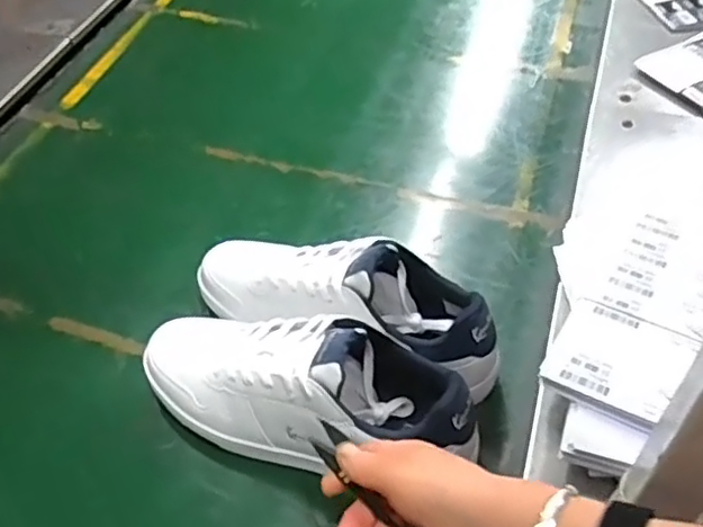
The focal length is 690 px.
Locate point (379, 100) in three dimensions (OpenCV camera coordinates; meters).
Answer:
(0.038, -0.216, 0.932)

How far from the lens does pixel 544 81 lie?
0.949 meters

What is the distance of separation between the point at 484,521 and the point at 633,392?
9.12 inches

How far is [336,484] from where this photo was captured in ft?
1.447

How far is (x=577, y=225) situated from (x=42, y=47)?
79.8 centimetres

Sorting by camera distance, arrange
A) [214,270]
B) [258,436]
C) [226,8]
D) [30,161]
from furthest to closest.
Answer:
[226,8]
[30,161]
[214,270]
[258,436]

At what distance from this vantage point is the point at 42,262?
0.774 metres

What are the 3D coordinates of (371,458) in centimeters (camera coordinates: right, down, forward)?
(1.2, 11.9, 41.2)

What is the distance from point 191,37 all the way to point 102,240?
40.0 cm

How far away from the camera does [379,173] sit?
2.746 ft

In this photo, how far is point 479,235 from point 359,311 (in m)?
0.254

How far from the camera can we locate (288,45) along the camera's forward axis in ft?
3.404

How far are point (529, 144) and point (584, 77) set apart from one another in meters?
0.142

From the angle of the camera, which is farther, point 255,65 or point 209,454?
point 255,65

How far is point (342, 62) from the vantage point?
3.283 ft

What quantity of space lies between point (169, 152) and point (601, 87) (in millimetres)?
552

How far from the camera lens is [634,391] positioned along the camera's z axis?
1.755ft

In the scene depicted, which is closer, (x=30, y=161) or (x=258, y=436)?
(x=258, y=436)

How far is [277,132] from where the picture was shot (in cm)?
90.7

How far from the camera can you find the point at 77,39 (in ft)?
3.431

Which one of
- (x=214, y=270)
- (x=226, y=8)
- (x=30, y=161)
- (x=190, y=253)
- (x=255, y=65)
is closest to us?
(x=214, y=270)

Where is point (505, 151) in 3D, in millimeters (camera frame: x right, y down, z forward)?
(186, -134, 839)

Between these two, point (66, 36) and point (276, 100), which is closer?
point (276, 100)
